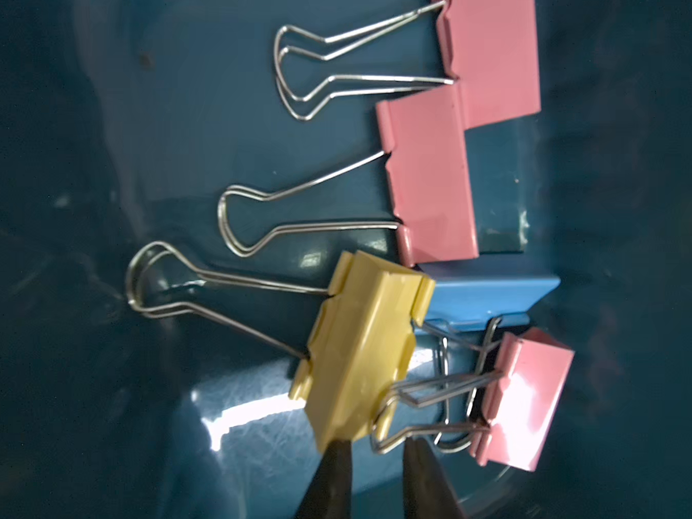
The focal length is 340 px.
Operator: Compute the depth of the point at column 240, row 233 in camera coordinates.
Robot: Approximately 10.6 cm.
Operator: How far away does the point at column 338, row 232 sit from the point where this was shot?
Robot: Approximately 11.3 cm.
Operator: What's the camera's distance to the point at column 207, row 323?
Robot: Approximately 11.0 cm.
Operator: i need the depth for the point at column 313, row 353
Robot: Approximately 11.1 cm.
Operator: i need the depth for the point at column 3, row 68
Robot: Approximately 7.5 cm.
Operator: Need depth of the point at column 210, row 66 from the camera.
Robot: Approximately 9.5 cm.
Operator: What's the length of the vector from the point at column 3, row 68 to the point at column 338, row 232?
Robot: Approximately 8.1 cm.
Operator: Does the point at column 440, row 295 lie beyond 8 cm of the camera?
Robot: Yep.
